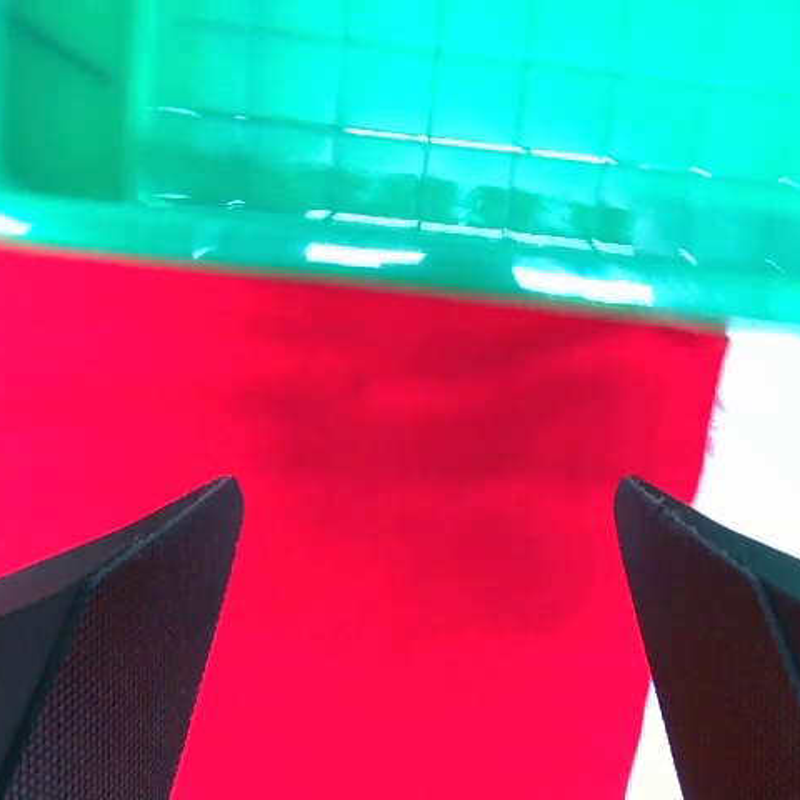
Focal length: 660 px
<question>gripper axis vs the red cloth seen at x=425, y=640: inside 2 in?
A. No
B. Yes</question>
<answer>A</answer>
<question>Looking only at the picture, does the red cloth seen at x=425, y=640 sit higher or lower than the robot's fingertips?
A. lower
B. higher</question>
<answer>A</answer>
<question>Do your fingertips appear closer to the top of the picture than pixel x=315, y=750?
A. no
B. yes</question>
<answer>B</answer>
